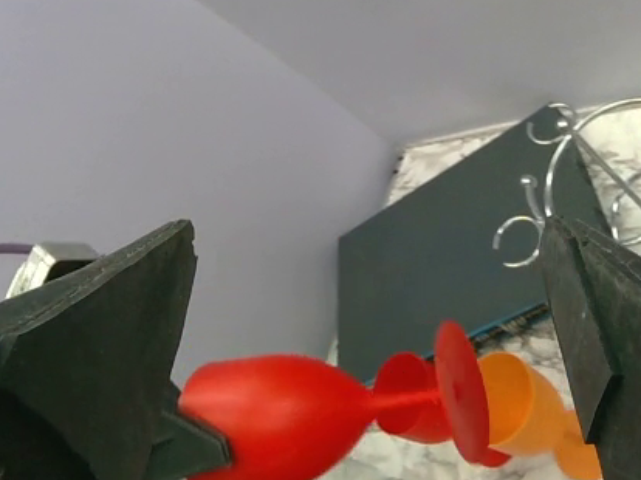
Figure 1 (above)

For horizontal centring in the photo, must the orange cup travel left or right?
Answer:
left
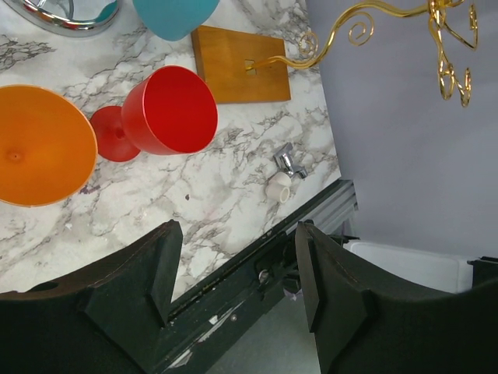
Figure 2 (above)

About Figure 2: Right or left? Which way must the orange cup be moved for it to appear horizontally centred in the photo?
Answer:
right
